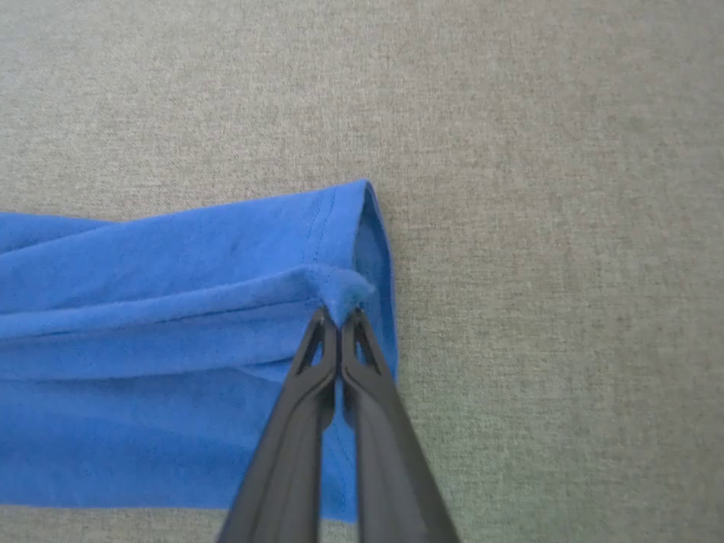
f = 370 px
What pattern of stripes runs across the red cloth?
The cloth is plain blue, not red, and it has no stripes.

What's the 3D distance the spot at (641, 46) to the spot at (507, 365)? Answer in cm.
17.6 cm

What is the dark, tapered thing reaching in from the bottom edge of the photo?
It is the gripper, with two dark fingers that narrow towards their tips.

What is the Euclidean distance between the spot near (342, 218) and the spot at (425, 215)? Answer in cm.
3.8 cm

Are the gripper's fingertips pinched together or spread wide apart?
Pinched together

